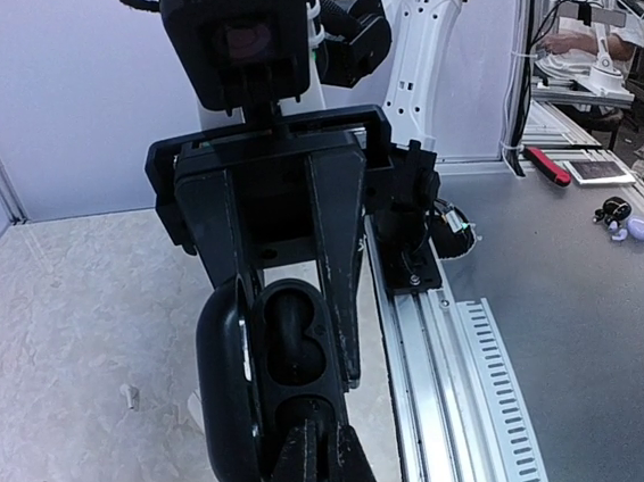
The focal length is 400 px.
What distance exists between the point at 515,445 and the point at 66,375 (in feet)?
1.608

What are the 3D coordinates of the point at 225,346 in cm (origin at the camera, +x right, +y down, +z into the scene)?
(-2.5, 2.7, 9.9)

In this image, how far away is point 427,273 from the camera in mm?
477

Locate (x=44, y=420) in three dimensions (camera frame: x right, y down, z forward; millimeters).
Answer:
(-310, 201, 345)

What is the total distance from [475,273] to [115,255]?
1.691 ft

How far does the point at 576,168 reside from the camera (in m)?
0.650

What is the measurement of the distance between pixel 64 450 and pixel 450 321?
0.444 meters

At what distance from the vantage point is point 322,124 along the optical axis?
0.158m

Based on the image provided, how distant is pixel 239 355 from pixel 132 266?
1.663 ft

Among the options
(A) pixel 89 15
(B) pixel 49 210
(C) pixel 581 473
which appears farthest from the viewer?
(B) pixel 49 210

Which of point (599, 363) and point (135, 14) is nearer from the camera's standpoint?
point (599, 363)

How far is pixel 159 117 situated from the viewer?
628 mm

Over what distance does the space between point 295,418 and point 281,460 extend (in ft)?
0.083

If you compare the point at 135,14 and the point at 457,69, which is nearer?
the point at 135,14

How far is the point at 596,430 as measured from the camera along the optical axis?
0.986 ft

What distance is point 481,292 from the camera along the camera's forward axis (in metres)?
0.456

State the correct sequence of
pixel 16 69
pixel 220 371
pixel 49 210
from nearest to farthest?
pixel 220 371
pixel 16 69
pixel 49 210

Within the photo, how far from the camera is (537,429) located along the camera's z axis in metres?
0.316

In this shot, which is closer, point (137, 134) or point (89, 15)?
point (89, 15)

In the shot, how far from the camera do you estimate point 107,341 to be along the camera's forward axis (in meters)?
0.434

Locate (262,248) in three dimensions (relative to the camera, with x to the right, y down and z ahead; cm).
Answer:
(-2.5, 0.3, 16.5)

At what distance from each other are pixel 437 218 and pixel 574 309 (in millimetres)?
232

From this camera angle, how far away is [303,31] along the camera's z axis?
0.376 ft
